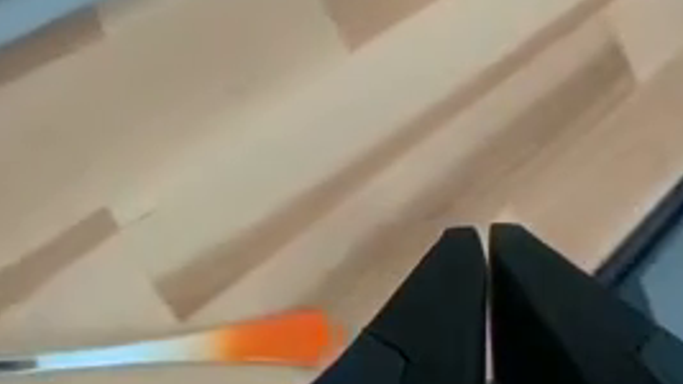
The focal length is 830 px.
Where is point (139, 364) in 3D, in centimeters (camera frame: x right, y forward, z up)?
(-6.1, 26.3, -5.2)

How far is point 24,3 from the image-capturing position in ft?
0.723

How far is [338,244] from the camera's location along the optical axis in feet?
0.984

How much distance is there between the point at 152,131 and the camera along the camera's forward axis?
0.264 meters

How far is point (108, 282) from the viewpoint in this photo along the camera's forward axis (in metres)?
0.257

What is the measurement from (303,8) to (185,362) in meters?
0.125

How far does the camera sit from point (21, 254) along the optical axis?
0.803ft

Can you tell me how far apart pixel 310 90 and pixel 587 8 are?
6.06 inches

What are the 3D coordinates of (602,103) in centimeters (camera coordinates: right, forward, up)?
(12.2, 37.6, 4.1)

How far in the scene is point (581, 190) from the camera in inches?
14.45

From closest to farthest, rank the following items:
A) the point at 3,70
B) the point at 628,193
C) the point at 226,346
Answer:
the point at 3,70 → the point at 226,346 → the point at 628,193

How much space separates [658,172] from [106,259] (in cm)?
26.8

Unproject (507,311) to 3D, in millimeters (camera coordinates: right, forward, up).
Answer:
(18, 88, -12)

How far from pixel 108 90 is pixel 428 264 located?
0.186 m

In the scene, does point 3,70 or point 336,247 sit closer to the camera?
point 3,70

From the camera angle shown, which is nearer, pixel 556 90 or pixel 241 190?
pixel 241 190

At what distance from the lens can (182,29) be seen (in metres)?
0.268

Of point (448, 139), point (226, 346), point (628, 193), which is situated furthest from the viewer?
point (628, 193)

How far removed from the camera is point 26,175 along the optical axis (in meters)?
0.245

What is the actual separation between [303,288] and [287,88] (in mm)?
69

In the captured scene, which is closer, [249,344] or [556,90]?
[249,344]

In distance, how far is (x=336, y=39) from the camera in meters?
0.299

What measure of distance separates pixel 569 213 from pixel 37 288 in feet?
0.725
